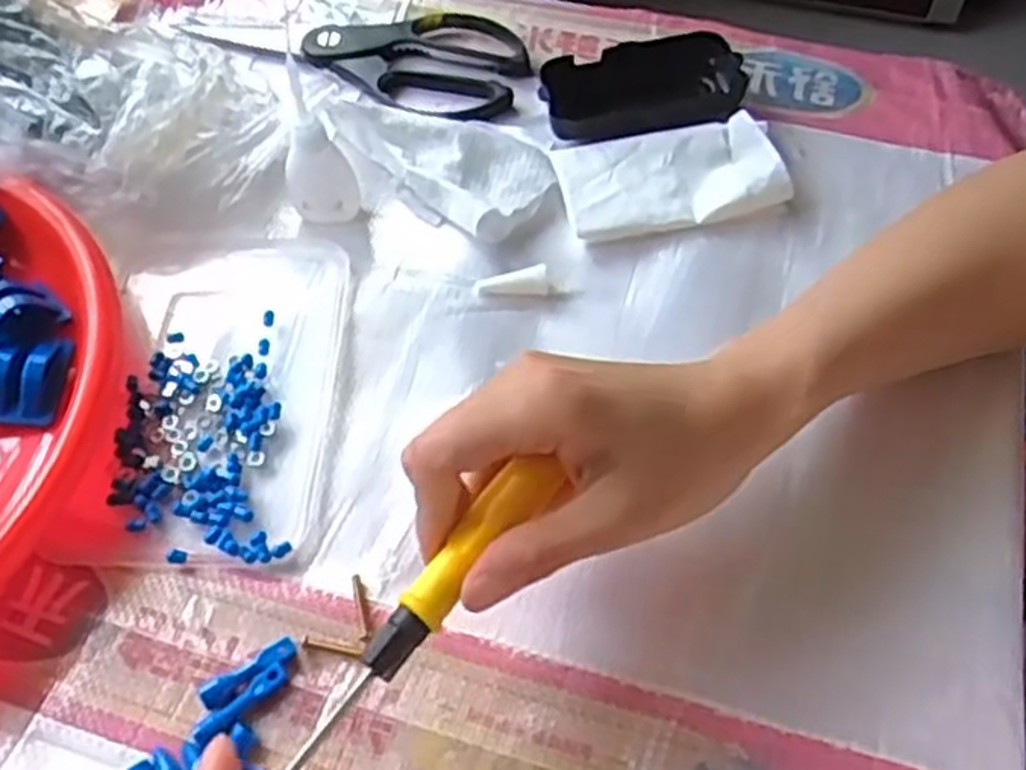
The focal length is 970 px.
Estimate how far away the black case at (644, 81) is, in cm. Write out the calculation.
Edges: (546, 103), (745, 70)
Actual span ~ 11.1 cm
Apparent span = sqrt((745 - 546)**2 + (103 - 70)**2) = 202 px
Depth = focal length * actual span / apparent span = 970 * 11.1 / 202 = 53.3 cm
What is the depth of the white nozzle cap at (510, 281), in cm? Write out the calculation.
Edges: (475, 283), (553, 285)
Actual span ~ 3.8 cm
Apparent span = sqrt((553 - 475)**2 + (285 - 283)**2) = 78 px
Depth = focal length * actual span / apparent span = 970 * 3.8 / 78 = 47.3 cm
